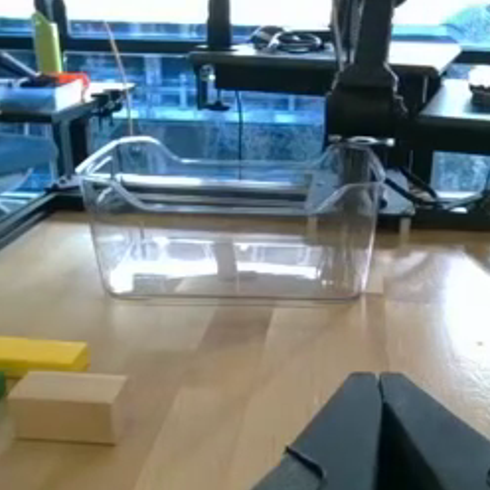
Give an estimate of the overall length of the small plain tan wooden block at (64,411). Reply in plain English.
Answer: Maybe 0.064 meters.
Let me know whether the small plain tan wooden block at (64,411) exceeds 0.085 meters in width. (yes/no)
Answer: No.
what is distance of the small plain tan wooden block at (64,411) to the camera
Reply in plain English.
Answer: About 0.371 meters from the camera.
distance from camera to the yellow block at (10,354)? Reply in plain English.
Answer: Looks like 0.438 meters.
